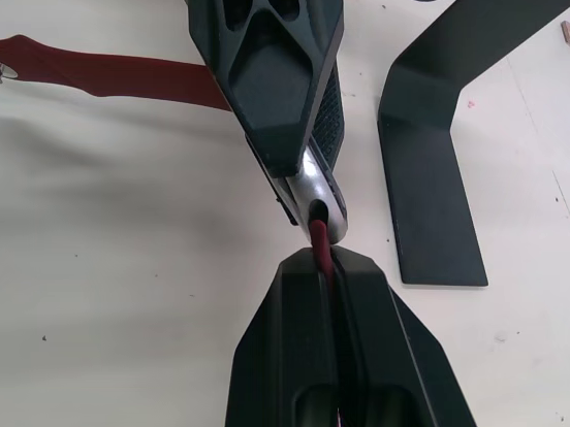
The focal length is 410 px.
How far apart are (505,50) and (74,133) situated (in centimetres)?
20.8

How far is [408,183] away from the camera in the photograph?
0.728ft

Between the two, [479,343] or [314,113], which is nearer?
[314,113]

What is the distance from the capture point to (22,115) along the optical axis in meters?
0.146

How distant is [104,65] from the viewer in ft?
0.367

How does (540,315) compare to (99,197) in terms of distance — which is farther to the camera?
(540,315)

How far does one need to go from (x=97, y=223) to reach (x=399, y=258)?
137mm

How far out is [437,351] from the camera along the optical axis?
67 mm

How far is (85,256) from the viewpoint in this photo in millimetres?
138

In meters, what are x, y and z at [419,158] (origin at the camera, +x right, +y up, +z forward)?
(0.077, 0.032, 0.233)

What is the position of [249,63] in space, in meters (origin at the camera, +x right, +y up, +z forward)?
(-0.007, 0.028, 0.075)

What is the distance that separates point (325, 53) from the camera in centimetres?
7.1

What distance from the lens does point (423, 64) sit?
8.70 inches

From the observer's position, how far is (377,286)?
74mm

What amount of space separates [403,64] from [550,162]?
6.27 inches

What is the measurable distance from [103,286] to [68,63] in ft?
0.234

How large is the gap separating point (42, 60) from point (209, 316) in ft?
0.321

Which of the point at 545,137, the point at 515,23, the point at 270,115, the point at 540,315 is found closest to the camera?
the point at 270,115

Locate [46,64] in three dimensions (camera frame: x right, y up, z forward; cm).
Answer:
(-6.9, 4.4, 11.7)

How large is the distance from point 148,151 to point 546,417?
23.1 centimetres

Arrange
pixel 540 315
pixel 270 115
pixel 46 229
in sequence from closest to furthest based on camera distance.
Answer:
pixel 270 115 < pixel 46 229 < pixel 540 315

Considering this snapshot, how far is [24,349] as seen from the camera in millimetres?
122

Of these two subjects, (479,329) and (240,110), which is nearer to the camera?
(240,110)
